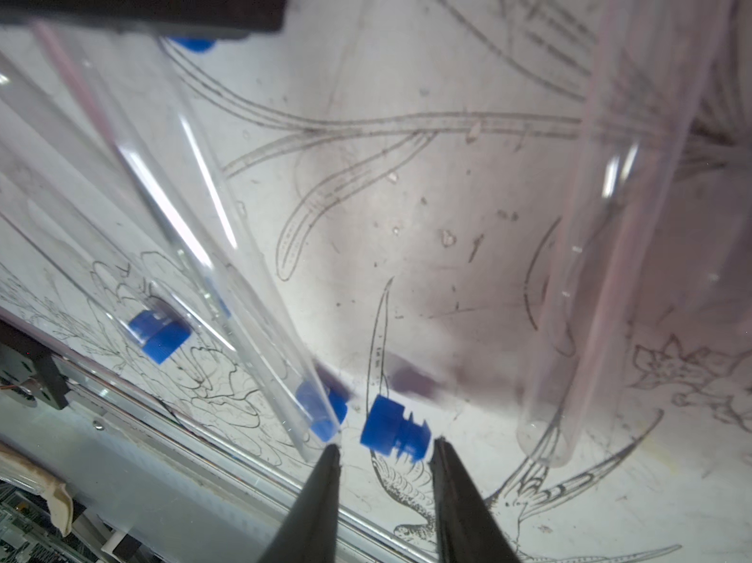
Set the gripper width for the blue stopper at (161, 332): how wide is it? 0.8in
